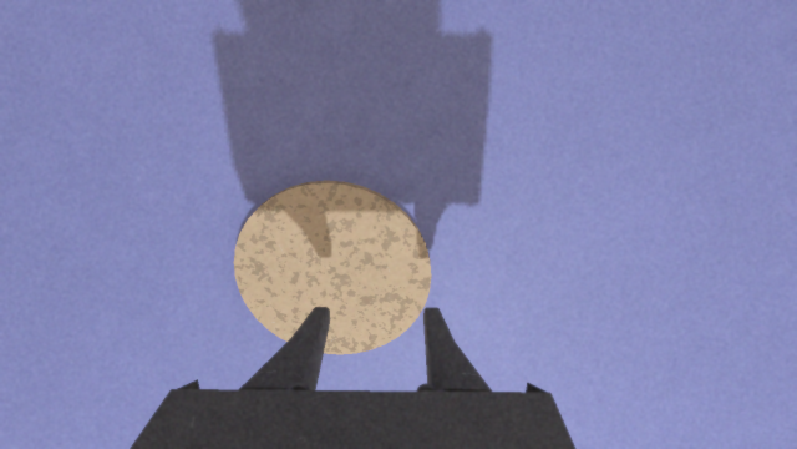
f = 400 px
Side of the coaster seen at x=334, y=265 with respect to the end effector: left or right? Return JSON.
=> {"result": "left"}
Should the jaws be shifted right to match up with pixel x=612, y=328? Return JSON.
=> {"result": true}
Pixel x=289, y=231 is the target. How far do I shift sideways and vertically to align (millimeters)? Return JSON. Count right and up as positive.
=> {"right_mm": -41, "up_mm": 27}
